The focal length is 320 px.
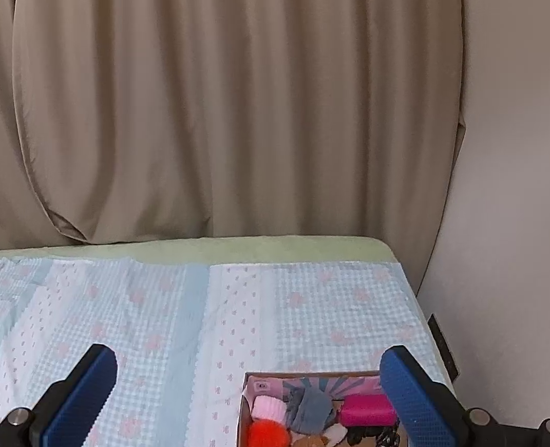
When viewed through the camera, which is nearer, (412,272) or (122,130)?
(122,130)

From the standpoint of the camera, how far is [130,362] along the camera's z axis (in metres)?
0.606

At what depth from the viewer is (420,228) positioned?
0.970 metres

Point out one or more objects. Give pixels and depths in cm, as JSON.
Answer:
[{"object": "red fluffy ball", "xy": [268, 439], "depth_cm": 42.6}, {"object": "grey cloth", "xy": [311, 410], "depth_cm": 45.7}, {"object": "bright pink block", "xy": [366, 410], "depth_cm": 46.8}, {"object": "pink roll", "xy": [268, 406], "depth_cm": 49.0}, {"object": "bed", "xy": [143, 371], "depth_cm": 59.1}]

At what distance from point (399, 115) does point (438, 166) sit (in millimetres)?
197

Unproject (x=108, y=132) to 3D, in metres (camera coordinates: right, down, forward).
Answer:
(-0.486, -0.283, 0.818)

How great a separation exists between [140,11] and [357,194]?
861mm

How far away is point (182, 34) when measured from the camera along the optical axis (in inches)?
28.45

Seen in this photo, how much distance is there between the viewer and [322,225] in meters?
1.080

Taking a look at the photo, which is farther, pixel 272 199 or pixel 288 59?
pixel 272 199

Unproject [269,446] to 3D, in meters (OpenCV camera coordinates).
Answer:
(0.000, 0.359, 0.418)

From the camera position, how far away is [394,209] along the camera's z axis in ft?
3.230

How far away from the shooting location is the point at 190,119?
87.0 centimetres

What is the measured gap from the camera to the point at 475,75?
0.666 metres

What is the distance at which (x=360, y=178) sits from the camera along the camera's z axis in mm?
993

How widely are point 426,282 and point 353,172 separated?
0.474 meters

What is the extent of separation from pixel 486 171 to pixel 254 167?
681 mm

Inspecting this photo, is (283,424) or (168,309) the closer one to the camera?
(283,424)
